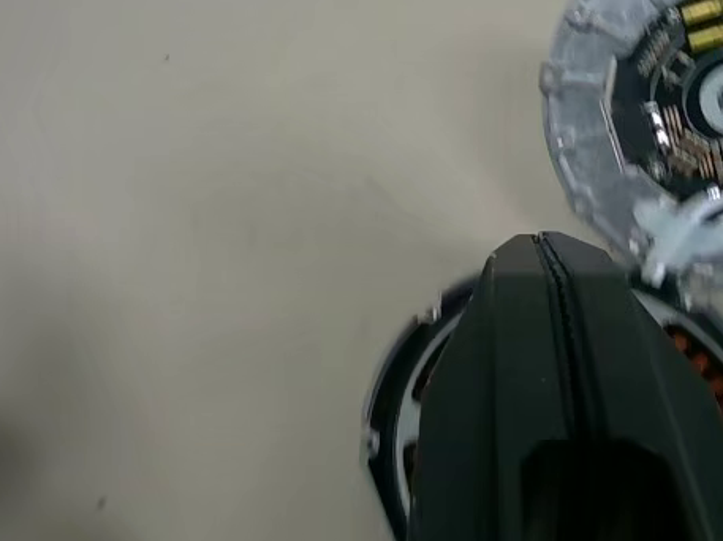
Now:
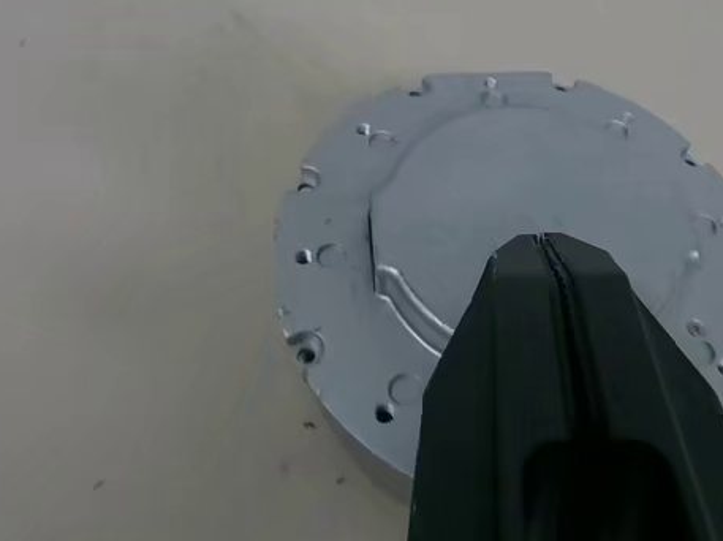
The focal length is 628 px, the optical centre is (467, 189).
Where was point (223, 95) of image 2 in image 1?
[371, 257]
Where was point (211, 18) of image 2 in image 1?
[354, 185]
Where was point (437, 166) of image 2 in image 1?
hidden
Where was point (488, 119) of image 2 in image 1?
hidden
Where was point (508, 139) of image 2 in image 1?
hidden
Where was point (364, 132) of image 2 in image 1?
hidden
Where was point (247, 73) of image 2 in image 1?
[389, 236]
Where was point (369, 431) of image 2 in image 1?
out of view
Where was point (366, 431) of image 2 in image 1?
out of view
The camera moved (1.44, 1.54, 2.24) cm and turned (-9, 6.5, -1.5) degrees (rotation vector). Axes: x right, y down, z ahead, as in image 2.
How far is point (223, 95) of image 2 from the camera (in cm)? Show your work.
In image 1: (371, 257)
Lens distortion: small
Corrected for the turn = (371, 257) rotated by (9, -6.5, 1.5) degrees = (296, 155)
Shift in x = 296 - 223 = 73 px
Pixels from centre = 296 - 467 = -171 px
Depth = (focal length * move right - pixels from centre * move ahead) / shift = (628 * 1.44 - (-171) * 2.24) / 73 = (904.32 - (-383.04)) / 73 = 1287.36 / 73 = 17.6 cm
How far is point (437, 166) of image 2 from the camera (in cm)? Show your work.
In image 1: hidden, so can't triangulate
Estimated depth ≈ 11.6 cm
